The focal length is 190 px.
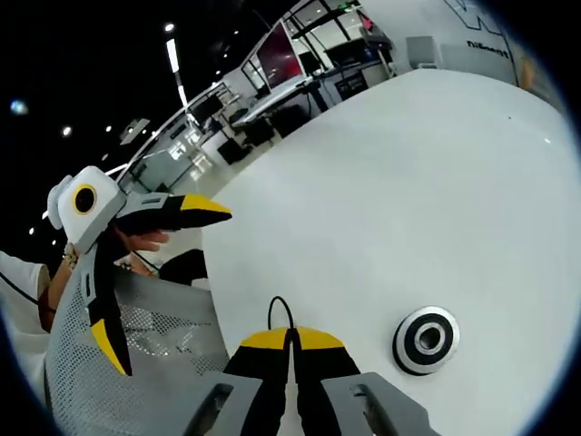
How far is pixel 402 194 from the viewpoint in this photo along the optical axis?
17.1 cm

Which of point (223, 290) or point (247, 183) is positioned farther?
point (247, 183)

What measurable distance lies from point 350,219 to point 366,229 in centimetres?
2.3

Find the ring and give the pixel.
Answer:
(279, 310)

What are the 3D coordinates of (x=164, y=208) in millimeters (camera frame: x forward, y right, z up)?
(146, -116, 23)

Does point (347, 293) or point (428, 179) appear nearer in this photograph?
point (347, 293)

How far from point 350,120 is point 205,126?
142.88 inches

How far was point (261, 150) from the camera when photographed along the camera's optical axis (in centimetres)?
300.3

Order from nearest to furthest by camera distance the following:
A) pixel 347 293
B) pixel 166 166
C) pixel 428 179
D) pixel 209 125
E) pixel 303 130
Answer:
pixel 347 293
pixel 428 179
pixel 303 130
pixel 209 125
pixel 166 166

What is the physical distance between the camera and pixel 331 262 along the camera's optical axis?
167 mm

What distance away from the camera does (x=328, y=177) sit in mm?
254

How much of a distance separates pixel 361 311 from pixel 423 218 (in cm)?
9.8

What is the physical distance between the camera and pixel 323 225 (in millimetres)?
202

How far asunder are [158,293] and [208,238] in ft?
0.496

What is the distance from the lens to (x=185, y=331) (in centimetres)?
17.7

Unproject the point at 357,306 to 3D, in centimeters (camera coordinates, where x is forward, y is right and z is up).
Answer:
(13.0, 4.8, -5.5)

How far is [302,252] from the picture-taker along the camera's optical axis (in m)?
0.193

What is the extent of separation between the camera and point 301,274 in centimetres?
17.6
